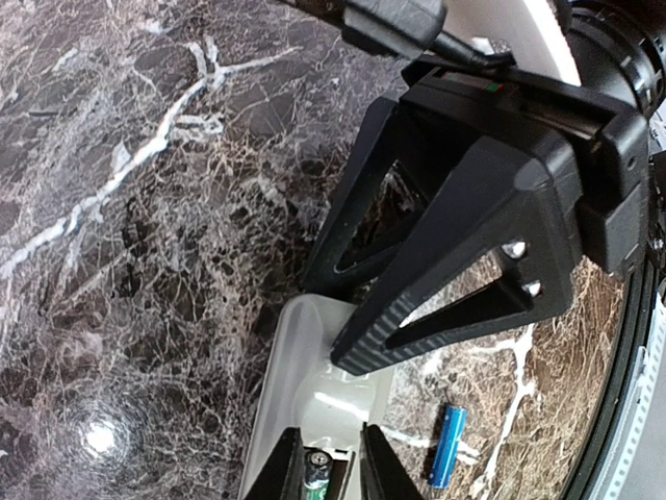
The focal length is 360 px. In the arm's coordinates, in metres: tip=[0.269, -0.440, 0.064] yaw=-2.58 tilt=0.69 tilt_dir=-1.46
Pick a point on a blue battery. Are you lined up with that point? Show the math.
Blue battery: pixel (454, 416)
Going straight down, the gripper lands at: (306, 417)
Offset right in the image ≈ 0.076 m
Offset up in the image ≈ -0.015 m
Image right, in the arm's axes = (cos(yaw), sin(yaw)) = (cos(-2.58), sin(-2.58)) = (-0.846, -0.533)
Image up, in the arm's axes = (-sin(yaw), cos(yaw)) = (0.533, -0.846)
Move = offset right * image right + offset up * image up = 0.076 * (-0.846, -0.533) + (-0.015) * (0.533, -0.846) = (-0.072, -0.028) m
Goal = tip + move = (0.269, -0.440) + (-0.072, -0.028) = (0.197, -0.468) m
Length of the move = sqrt((-0.072)^2 + (-0.028)^2) = 0.077 m
Lined up (within 0.02 m)? 0.077 >= 0.02, so no
